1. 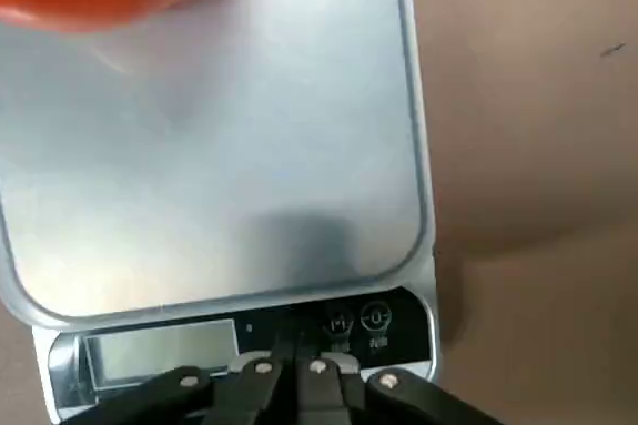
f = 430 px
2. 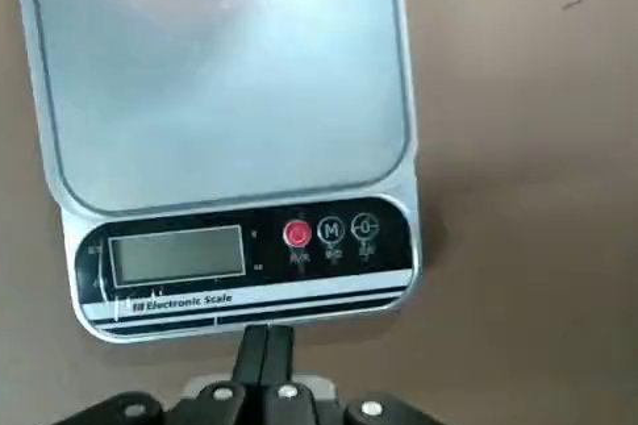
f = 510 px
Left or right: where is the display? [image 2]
Left
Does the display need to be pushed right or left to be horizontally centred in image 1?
Right
